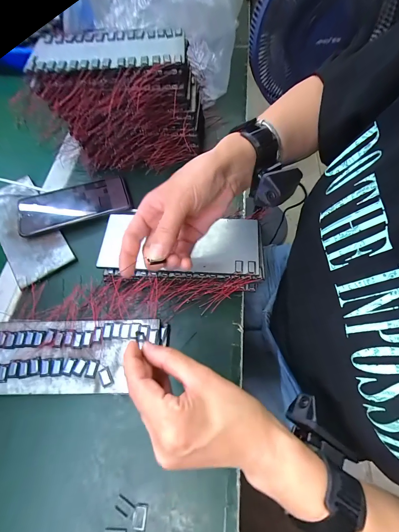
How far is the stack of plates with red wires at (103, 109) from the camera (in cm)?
40.3
